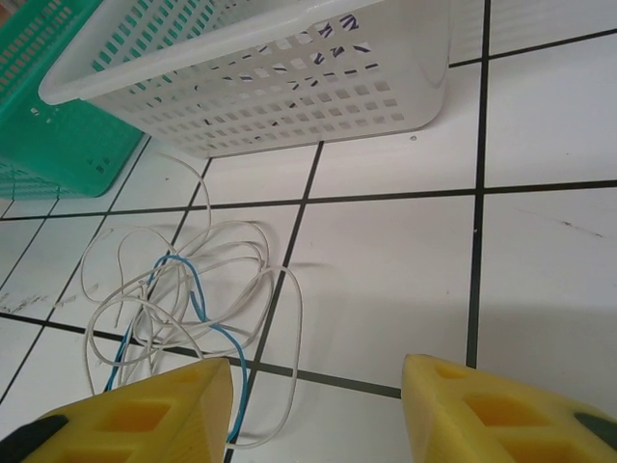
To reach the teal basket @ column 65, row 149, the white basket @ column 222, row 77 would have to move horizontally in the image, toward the left.
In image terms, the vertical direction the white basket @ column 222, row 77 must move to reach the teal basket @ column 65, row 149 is down.
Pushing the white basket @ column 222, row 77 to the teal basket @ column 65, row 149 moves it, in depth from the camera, farther
